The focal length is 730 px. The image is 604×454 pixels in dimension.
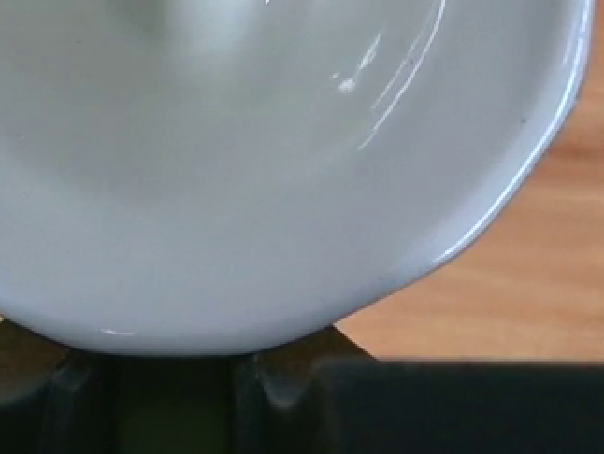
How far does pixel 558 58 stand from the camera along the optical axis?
73 millimetres

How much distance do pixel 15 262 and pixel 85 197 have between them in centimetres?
1.2

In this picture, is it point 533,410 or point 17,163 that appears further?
point 17,163

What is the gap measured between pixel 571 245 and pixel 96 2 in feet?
0.764

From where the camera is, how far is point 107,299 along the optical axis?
0.078 m

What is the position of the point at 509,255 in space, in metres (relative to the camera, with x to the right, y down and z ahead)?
(0.076, 0.009, 0.284)

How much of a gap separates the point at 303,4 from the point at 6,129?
43 millimetres

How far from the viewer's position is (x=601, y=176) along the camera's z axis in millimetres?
286

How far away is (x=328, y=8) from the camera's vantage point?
0.096m

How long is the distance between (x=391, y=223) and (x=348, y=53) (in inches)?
0.99

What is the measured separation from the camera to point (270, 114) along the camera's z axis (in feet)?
0.306

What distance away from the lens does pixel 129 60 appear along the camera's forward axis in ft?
0.323

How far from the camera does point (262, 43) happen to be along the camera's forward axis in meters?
0.100

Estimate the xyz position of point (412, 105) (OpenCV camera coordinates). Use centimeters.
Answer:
(1.2, -1.4, 8.4)

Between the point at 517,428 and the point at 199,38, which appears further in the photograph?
the point at 199,38

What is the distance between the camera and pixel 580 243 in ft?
0.948

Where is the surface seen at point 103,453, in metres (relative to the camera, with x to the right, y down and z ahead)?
(-0.021, 0.024, 0.079)

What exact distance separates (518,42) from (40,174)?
0.055 meters

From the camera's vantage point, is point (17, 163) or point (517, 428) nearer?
point (517, 428)

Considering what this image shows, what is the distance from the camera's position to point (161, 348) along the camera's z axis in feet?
0.259

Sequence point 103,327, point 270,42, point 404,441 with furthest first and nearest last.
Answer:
point 270,42 > point 103,327 > point 404,441

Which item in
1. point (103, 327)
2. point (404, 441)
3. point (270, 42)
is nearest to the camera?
point (404, 441)

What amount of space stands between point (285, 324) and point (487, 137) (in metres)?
0.029
